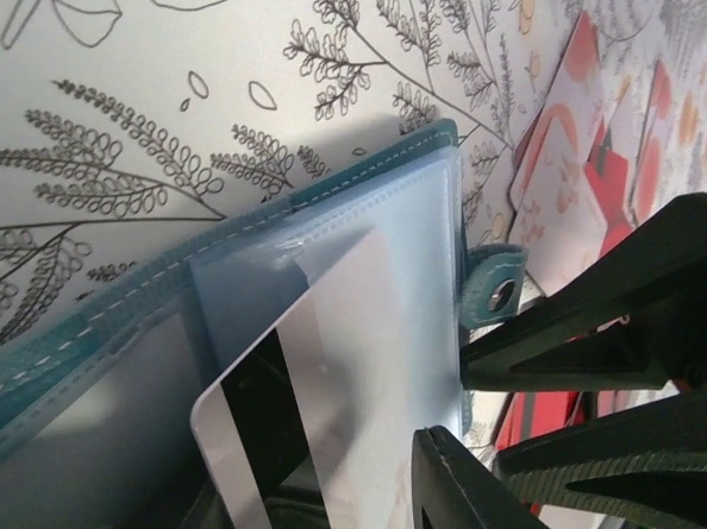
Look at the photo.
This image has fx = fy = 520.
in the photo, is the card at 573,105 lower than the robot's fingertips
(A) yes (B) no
(B)
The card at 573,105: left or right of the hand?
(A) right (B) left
(A)
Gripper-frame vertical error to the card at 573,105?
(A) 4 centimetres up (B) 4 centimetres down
(A)
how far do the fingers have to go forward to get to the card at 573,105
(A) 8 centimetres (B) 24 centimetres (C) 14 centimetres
(C)
